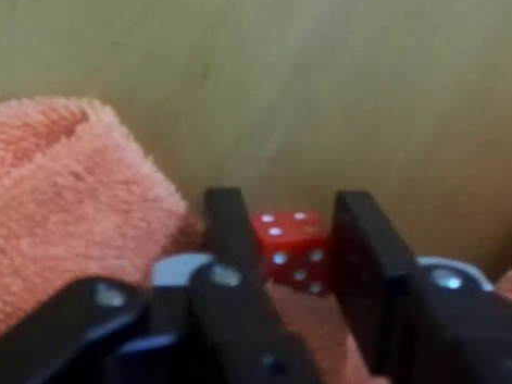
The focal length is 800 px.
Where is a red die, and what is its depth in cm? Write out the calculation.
Position in the image: (294, 242)
Edges: (290, 212), (290, 286)
Apparent size = 286 − 212 = 74 px
Real size ≈ 1.6 cm
Distance = focal length × real size ÷ apparent size = 800 × 1.6 ÷ 74 = 17.3 cm
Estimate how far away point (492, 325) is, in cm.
11.4
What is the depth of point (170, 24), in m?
0.16
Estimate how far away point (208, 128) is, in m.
0.17
